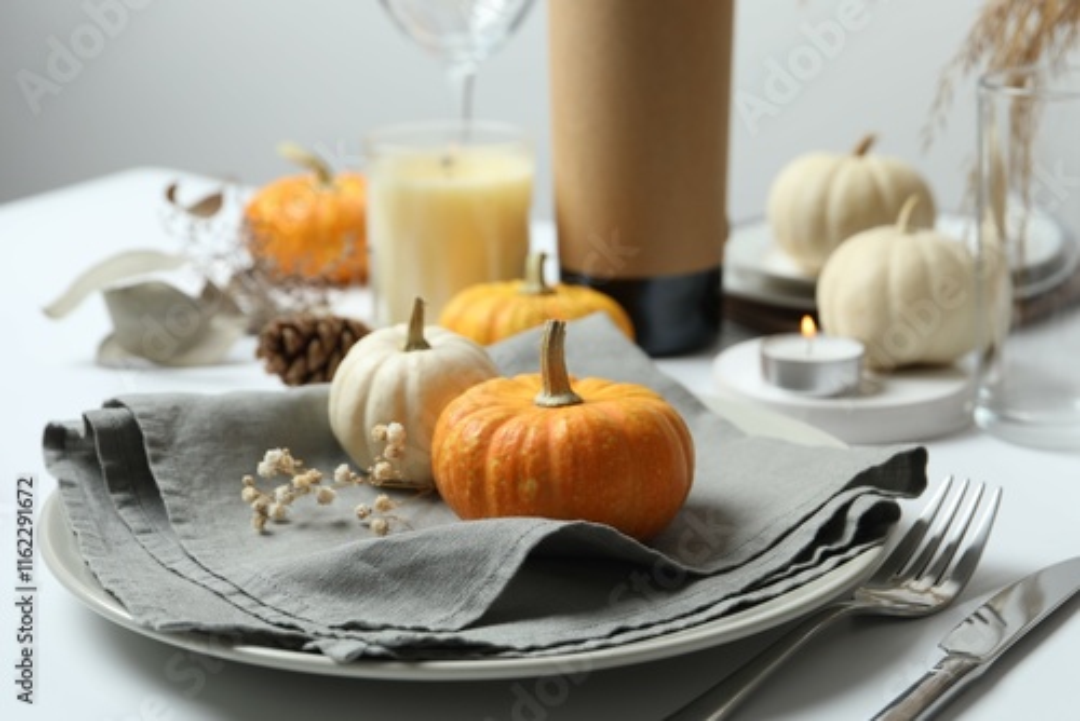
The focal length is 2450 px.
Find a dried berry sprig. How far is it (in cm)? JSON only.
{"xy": [329, 493], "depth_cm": 83.3}
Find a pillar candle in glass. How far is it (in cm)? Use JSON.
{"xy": [446, 210], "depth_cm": 108.5}
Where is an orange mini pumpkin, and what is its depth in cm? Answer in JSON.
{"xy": [564, 450], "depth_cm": 79.6}
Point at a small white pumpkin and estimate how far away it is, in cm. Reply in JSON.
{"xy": [402, 389], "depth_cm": 87.5}
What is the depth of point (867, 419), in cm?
96.2
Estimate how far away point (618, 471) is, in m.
0.794
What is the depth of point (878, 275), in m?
1.003
